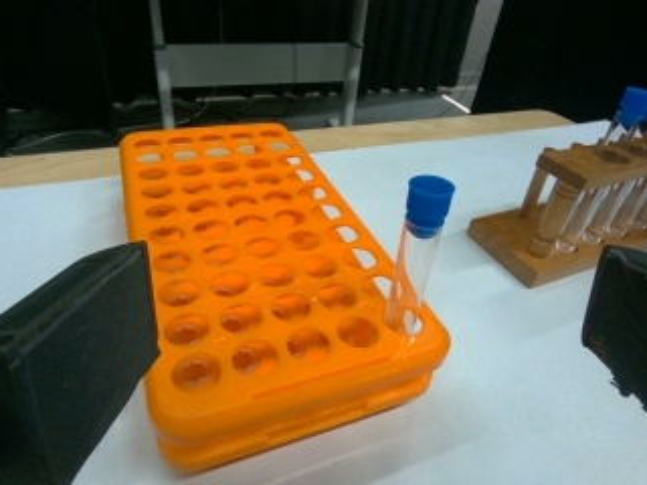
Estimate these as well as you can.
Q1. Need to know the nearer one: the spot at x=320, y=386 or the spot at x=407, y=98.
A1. The spot at x=320, y=386 is nearer.

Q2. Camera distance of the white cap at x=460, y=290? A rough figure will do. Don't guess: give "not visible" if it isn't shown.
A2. not visible

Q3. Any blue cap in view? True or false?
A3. true

